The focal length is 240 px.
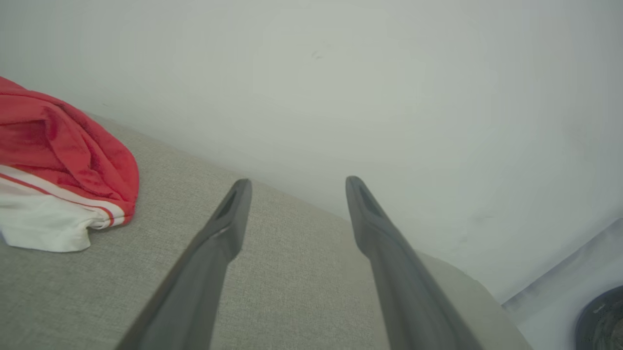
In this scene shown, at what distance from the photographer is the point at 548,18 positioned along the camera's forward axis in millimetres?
501

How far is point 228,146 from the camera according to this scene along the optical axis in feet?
1.947

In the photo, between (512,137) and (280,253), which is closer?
(280,253)

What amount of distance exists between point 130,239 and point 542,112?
924mm

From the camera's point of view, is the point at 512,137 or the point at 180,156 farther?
the point at 512,137

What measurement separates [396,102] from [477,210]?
48.3 centimetres

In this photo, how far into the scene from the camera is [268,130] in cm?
58.2

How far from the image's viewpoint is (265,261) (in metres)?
0.299

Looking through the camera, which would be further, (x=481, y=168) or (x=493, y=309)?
(x=481, y=168)

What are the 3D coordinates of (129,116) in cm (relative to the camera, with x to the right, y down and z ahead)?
(-42.2, -12.1, 54.3)

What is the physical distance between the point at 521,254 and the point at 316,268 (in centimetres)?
99.8

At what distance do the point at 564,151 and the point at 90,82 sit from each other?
1.271 metres

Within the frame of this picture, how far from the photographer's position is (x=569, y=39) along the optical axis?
52.5 cm

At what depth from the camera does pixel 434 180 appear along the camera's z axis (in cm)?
69.1

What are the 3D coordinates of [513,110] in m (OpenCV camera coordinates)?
(0.533, -0.153, 0.606)

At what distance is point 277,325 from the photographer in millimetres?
242

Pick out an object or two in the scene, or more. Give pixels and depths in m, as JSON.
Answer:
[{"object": "garment", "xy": [58, 170], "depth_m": 0.233}]

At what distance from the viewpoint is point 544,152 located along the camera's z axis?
0.676m
